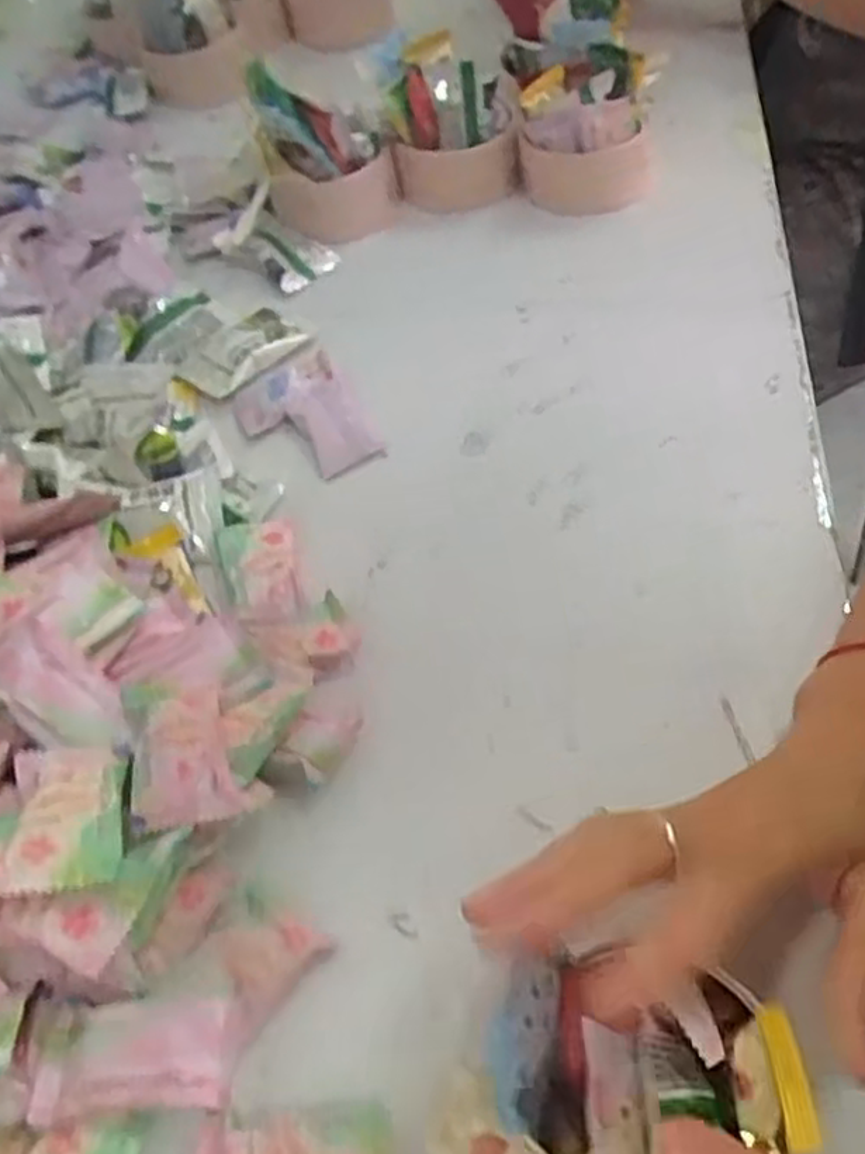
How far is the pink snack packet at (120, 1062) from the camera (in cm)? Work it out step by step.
Edges: (27, 1068), (240, 1047)
True size: about 7.0 cm
Apparent size = sqrt((240 - 27)^2 + (1068 - 1047)^2) = 214 px
Focal length: about 910 px
Distance = focal length * true size / apparent size = 910 * 7.0 / 214 = 29.8 cm
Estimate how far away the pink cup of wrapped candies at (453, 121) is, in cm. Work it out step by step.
Edges: (446, 30), (446, 213)
True size: about 11.6 cm
Apparent size = 213 - 30 = 183 px
Distance = focal length * true size / apparent size = 910 * 11.6 / 183 = 57.7 cm
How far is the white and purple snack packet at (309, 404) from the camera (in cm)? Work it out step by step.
Edges: (271, 369), (337, 477)
True size: about 6.7 cm
Apparent size = sqrt((337 - 271)^2 + (477 - 369)^2) = 127 px
Distance = focal length * true size / apparent size = 910 * 6.7 / 127 = 48.0 cm
